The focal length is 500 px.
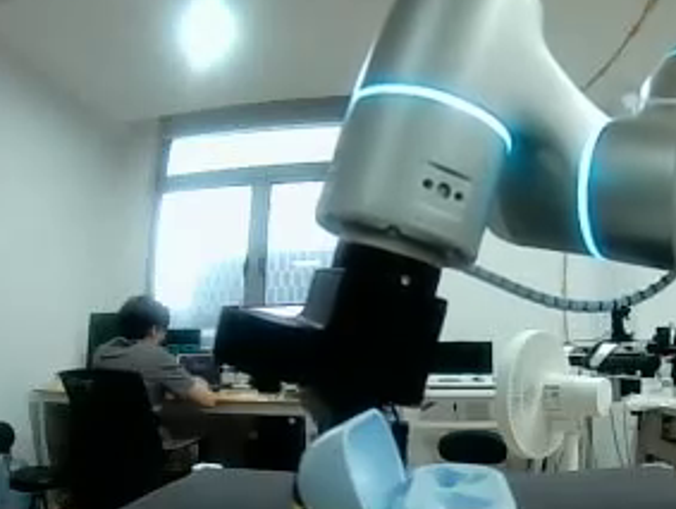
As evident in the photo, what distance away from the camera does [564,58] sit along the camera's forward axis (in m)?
2.351

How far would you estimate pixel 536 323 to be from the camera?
2548 millimetres

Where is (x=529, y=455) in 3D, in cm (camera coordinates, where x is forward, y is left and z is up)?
(104.9, -44.2, -46.8)

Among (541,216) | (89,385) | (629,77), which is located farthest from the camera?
(629,77)

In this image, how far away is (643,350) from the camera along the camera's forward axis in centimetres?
144.5

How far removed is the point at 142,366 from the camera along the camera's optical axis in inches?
71.68

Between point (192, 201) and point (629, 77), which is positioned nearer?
point (629, 77)

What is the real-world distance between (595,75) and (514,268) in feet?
3.976

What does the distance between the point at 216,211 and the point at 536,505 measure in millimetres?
3002

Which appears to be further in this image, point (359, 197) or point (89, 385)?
point (89, 385)

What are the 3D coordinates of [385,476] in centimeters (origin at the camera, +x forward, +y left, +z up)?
(10.0, -0.9, -4.7)

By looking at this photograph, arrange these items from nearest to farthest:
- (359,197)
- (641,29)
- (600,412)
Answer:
(359,197)
(600,412)
(641,29)

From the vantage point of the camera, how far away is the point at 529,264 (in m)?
2.633

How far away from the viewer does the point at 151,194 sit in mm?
3346

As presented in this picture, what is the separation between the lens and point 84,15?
6.887 ft

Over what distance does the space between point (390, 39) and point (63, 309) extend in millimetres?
2841

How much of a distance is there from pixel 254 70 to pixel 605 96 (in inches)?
78.89

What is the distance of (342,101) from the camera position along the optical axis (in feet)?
10.121

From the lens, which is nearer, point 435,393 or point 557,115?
point 557,115

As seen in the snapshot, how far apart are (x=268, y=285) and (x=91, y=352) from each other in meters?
1.129

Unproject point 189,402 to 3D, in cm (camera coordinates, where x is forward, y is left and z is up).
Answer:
(190.9, 61.5, -56.1)

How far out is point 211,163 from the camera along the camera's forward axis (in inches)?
130.29

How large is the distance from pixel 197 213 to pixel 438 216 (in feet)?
10.435
